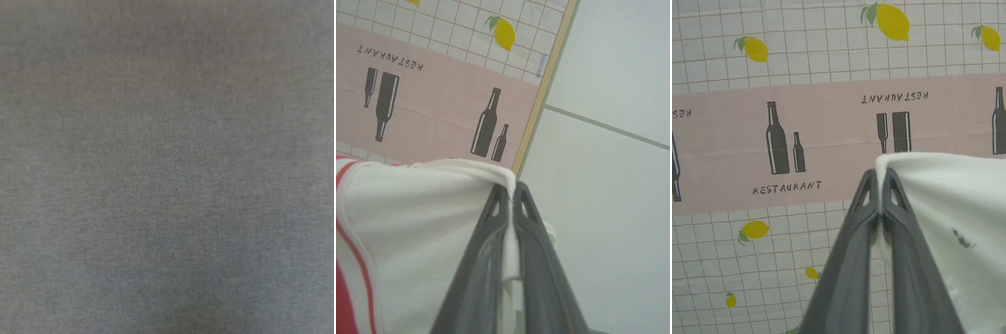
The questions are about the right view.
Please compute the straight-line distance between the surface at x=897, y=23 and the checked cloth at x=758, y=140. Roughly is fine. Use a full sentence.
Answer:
Measured in 3D, the distance from the surface at x=897, y=23 to the checked cloth at x=758, y=140 is 45 cm.
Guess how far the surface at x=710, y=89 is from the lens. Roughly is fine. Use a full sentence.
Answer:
Seen from the camera, the surface at x=710, y=89 lies at a depth of 59 cm.
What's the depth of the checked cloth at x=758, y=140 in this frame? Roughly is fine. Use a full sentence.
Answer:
Measured from the camera, the checked cloth at x=758, y=140 is 60 cm away.
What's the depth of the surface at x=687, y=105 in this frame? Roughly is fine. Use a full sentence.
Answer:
From where the picture was taken, the surface at x=687, y=105 is about 60 cm away.
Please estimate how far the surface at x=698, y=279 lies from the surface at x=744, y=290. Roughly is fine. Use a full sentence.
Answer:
Going straight from the surface at x=698, y=279 to the surface at x=744, y=290 covers 12 cm.
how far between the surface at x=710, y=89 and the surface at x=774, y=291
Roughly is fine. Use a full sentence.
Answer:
The actual distance between the surface at x=710, y=89 and the surface at x=774, y=291 is close to 55 cm.
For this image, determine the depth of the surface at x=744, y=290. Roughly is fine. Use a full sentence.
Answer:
The picture puts the surface at x=744, y=290 at a depth of 67 cm.
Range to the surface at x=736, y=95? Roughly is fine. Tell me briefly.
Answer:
The surface at x=736, y=95 sits 58 cm from the camera.
